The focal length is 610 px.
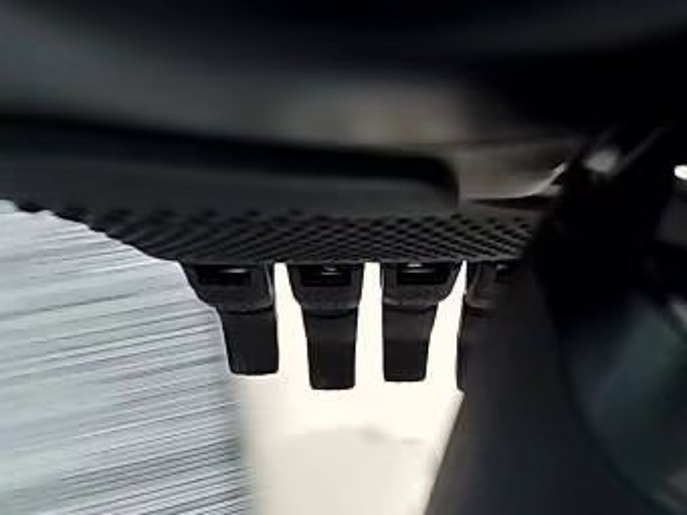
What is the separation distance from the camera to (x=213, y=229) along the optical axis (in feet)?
0.28

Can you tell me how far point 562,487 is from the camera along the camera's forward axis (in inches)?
2.41

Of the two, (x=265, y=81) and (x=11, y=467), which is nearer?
(x=265, y=81)

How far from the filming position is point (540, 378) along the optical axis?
2.55 inches

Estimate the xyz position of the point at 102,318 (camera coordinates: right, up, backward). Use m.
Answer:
(-0.290, -0.075, -0.745)

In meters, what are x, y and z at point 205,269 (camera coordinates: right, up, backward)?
(-0.026, -0.003, -0.115)

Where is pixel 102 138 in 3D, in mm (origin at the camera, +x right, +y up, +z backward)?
(-25, 12, -67)

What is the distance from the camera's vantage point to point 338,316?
0.469 feet

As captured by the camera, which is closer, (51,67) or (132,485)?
(51,67)

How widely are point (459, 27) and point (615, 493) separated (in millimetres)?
46

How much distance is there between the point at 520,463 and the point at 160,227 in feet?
0.18

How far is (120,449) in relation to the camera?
2.129 feet

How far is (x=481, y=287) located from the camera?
0.351ft

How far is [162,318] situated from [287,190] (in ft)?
2.34

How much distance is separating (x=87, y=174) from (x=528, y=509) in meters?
0.06

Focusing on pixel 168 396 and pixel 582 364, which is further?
pixel 168 396

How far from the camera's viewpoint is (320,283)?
12.9cm

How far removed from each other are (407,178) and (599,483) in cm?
3.7

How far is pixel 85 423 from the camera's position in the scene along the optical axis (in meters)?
0.67

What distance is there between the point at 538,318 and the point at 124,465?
2.179 ft

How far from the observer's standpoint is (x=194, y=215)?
0.263ft
